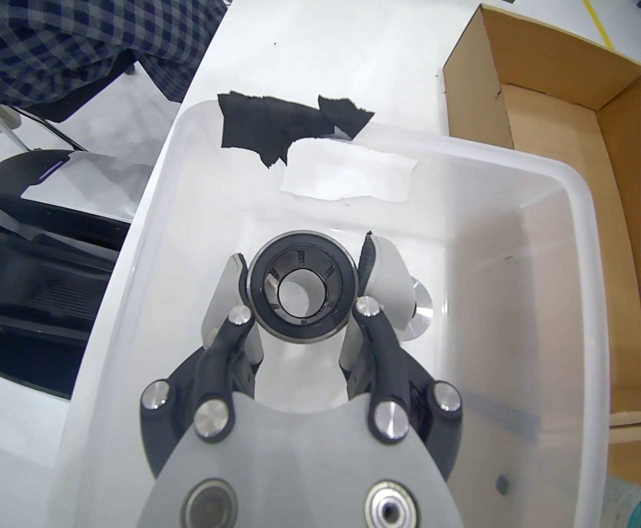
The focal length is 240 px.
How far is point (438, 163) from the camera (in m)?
0.114
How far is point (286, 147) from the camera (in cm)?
11.8
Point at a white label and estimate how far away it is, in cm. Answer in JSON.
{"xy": [345, 172], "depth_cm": 13.1}
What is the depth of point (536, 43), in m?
0.194
